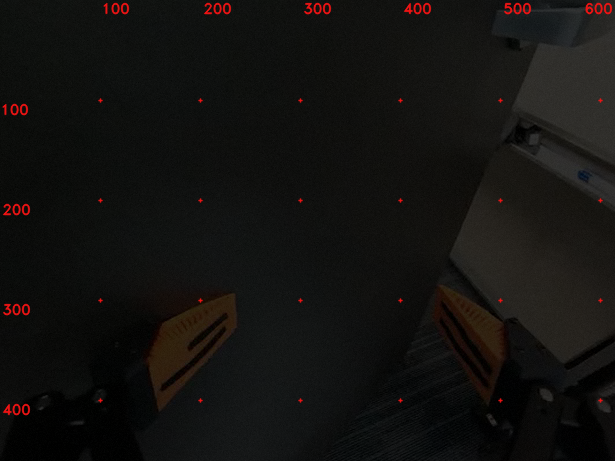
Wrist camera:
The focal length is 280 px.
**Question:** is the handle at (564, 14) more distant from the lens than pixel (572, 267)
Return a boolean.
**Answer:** False

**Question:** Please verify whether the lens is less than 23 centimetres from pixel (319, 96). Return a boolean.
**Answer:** True

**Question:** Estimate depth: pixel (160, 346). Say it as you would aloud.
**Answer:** Twelve centimetres

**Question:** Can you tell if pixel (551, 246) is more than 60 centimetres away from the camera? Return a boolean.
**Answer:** True

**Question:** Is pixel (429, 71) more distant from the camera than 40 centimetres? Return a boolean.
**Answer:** False

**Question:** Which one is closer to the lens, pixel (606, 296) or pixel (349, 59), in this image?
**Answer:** Pixel (349, 59)

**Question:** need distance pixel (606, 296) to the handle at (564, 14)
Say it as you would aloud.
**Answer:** Eighty-eight centimetres

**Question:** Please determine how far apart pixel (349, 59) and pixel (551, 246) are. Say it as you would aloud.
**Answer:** One hundred one centimetres

